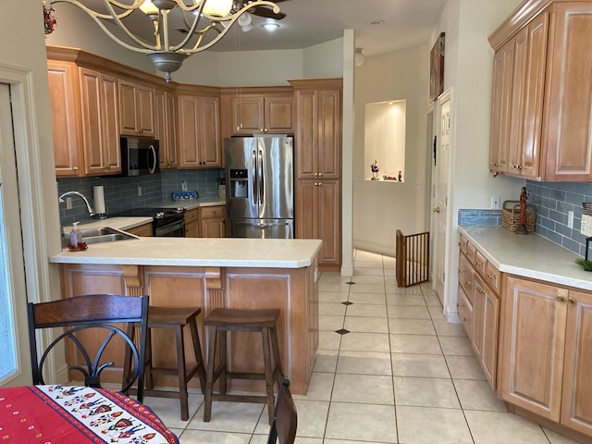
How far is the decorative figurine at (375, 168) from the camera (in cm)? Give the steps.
Edge pixels: (374, 160), (375, 180)
Physical span ~ 32.2 cm
Apparent span = sqrt((375 - 374)**2 + (180 - 160)**2) = 20 px
Focal length ~ 480 px
Distance = focal length * physical span / apparent span = 480 * 32.2 / 20 = 772.8 cm
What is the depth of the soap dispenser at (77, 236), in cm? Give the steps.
Edge pixels: (73, 223), (77, 247)
Physical span ~ 16.9 cm
Apparent span = sqrt((77 - 73)**2 + (247 - 223)**2) = 24 px
Distance = focal length * physical span / apparent span = 480 * 16.9 / 24 = 338.0 cm
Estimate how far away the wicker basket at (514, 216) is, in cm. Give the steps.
Edge pixels: (501, 216), (535, 216)
Physical span ~ 27.2 cm
Apparent span = 535 - 501 = 34 px
Distance = focal length * physical span / apparent span = 480 * 27.2 / 34 = 384.0 cm
